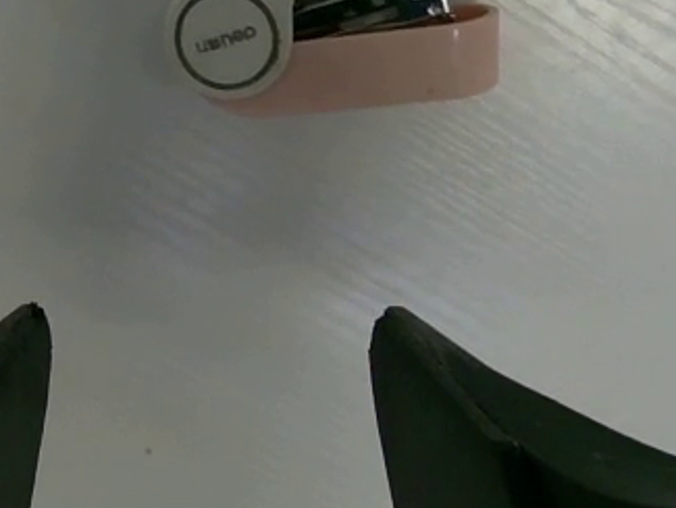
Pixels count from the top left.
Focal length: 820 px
Q1. i need the depth for the pink-and-white stapler at column 335, row 26
A1. 16.5 cm

Q2. Which is further into the scene, the point at column 46, row 44 or the point at column 437, row 409?
A2. the point at column 46, row 44

Q3. Check: the point at column 614, row 386 nearer than 40 cm to camera? True or false?
A3. true

Q4. Find the real distance, not the image one, between the point at column 614, row 386 and the pink-and-white stapler at column 335, row 26.
A4. 12.4 cm

Q5. what's the real distance the point at column 169, row 421 to the point at column 277, row 194
A5. 8.0 cm

Q6. the point at column 516, row 454 or the point at column 277, row 194 nearer to camera
A6. the point at column 516, row 454

Q7. How far does the camera sit from the point at column 169, row 421?
A7. 23.8 cm

